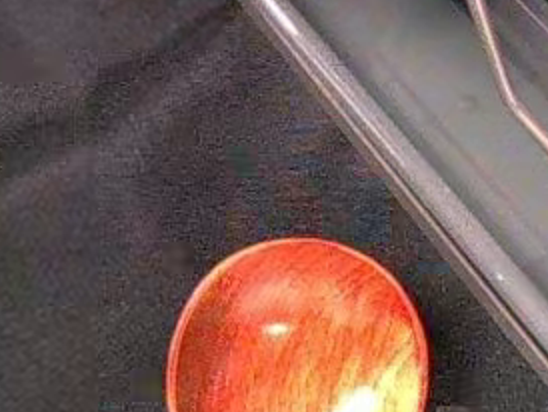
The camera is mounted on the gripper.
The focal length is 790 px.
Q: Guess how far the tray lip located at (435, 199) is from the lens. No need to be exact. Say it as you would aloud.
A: Twenty-one centimetres
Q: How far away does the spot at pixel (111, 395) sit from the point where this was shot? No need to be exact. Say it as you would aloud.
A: Twenty-one centimetres
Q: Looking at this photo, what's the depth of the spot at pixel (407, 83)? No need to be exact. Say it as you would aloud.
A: Twenty-three centimetres
